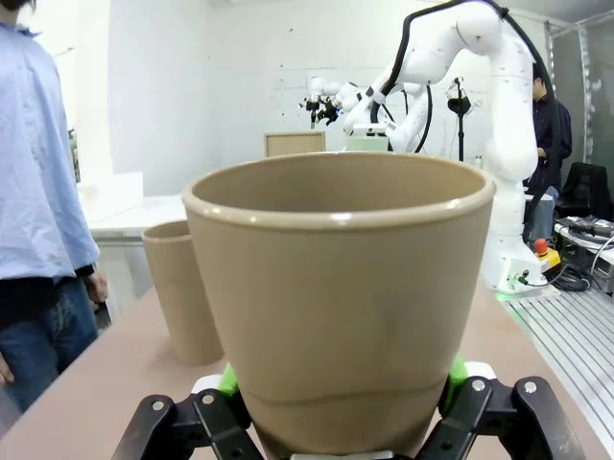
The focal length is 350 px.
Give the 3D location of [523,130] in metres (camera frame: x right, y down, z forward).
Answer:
(0.499, -0.243, 0.672)

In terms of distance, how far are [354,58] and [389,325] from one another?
3787 millimetres

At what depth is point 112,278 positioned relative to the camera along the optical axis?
195.6cm

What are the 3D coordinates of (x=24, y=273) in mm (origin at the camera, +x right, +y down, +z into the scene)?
(-477, 64, 445)

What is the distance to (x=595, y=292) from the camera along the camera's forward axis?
73.7 centimetres

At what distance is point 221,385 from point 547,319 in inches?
32.27

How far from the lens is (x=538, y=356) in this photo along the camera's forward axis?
345mm

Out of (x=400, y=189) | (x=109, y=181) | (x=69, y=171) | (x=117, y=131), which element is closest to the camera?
(x=400, y=189)

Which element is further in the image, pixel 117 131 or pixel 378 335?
pixel 117 131

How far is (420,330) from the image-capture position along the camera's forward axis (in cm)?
6.8

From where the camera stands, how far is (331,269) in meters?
0.059

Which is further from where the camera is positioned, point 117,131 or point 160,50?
point 160,50

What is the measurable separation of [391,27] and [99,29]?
287.1 cm

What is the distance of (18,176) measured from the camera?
1.458ft

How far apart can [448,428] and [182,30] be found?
328.0 centimetres

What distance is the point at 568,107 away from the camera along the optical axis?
9.459 feet

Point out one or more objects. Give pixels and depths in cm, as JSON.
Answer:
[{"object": "tan cup", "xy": [336, 287], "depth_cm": 6.0}]

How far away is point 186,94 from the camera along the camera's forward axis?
2747mm
